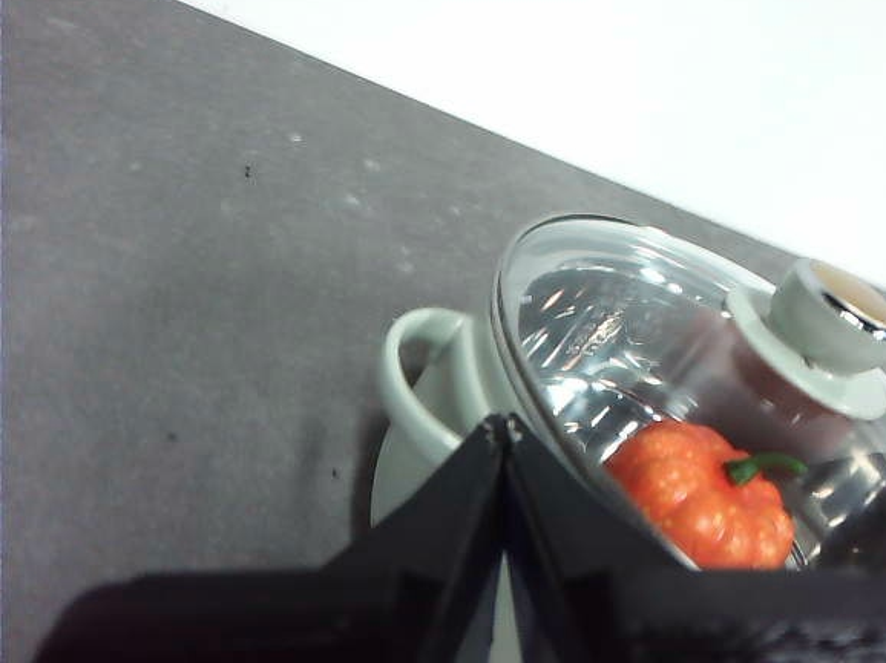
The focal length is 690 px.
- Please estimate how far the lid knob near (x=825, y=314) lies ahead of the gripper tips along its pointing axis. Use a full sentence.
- Projected onto the approach axis, the distance from the fingertips to the lid knob near (x=825, y=314) comes to 11.1 centimeters.
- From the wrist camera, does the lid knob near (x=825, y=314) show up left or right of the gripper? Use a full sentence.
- Relative to the end effector, the lid knob near (x=825, y=314) falls on the right.
